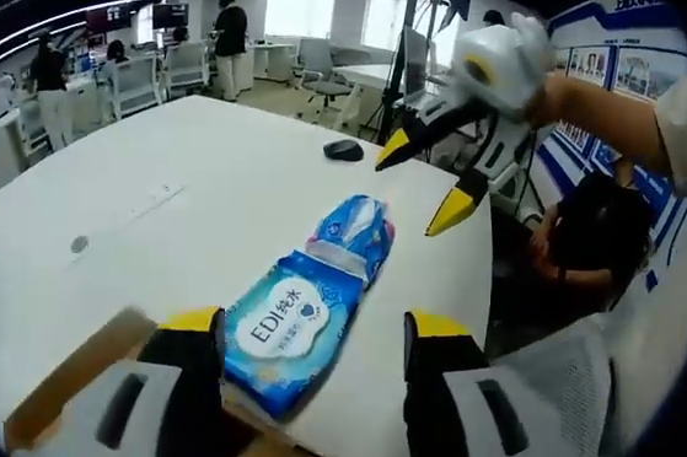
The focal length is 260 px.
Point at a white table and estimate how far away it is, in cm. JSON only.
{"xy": [156, 179], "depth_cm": 47.2}
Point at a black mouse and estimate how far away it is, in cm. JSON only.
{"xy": [343, 150], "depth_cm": 61.3}
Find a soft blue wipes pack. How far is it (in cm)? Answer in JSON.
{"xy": [289, 324], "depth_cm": 23.7}
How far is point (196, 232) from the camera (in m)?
0.373
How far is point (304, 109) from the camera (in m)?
3.175
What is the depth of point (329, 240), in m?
0.330
